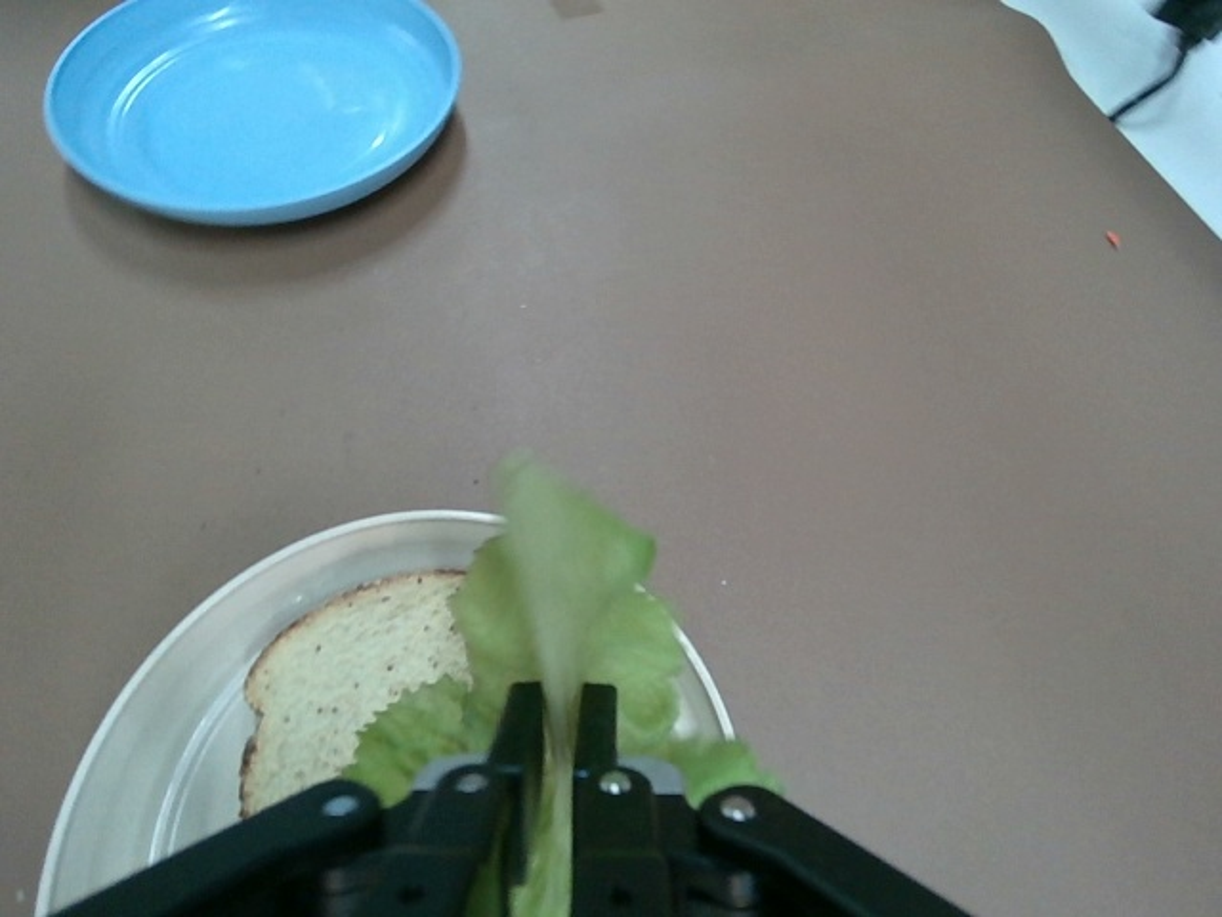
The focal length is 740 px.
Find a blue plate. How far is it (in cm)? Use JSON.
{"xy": [247, 106], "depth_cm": 39.4}
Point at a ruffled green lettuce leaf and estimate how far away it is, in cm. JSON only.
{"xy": [564, 568], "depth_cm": 16.7}
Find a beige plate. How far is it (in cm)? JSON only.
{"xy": [170, 694], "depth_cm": 23.1}
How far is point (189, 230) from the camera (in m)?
0.35
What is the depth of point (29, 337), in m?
0.32
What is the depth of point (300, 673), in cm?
24.0
